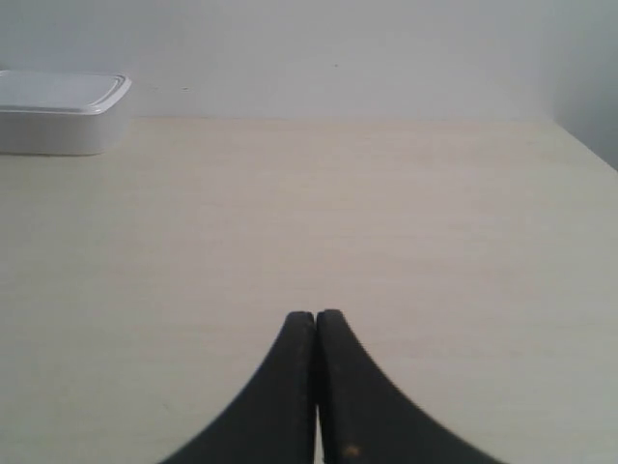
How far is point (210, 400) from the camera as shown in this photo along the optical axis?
0.305 m

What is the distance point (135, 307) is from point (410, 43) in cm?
49.1

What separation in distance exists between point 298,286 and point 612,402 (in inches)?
9.06

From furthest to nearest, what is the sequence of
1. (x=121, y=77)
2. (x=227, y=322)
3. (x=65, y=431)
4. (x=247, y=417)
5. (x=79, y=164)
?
(x=121, y=77) > (x=79, y=164) > (x=227, y=322) > (x=65, y=431) > (x=247, y=417)

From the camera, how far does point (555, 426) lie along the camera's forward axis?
29.4 centimetres

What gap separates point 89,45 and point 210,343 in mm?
479

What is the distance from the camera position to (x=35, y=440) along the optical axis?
0.281 m

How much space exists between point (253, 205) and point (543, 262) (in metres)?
0.282

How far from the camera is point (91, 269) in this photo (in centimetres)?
40.7

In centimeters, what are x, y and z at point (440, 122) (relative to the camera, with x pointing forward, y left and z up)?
(71.3, -19.9, 13.6)

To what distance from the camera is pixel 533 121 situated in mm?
721

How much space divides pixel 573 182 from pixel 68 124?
59.2 centimetres

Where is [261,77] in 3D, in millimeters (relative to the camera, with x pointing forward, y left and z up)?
(666, 65, 189)

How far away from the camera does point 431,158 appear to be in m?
0.607

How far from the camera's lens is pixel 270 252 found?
17.09 inches

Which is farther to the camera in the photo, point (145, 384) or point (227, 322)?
point (227, 322)

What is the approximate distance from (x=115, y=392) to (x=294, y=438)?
0.283 m

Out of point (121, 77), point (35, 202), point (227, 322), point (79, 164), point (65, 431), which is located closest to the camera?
point (65, 431)

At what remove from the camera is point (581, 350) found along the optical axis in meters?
0.345

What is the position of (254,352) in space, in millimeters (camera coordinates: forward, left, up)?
(338, 38, -98)

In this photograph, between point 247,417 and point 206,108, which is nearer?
point 247,417

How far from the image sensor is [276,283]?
39.8 cm

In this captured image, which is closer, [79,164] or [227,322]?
[227,322]
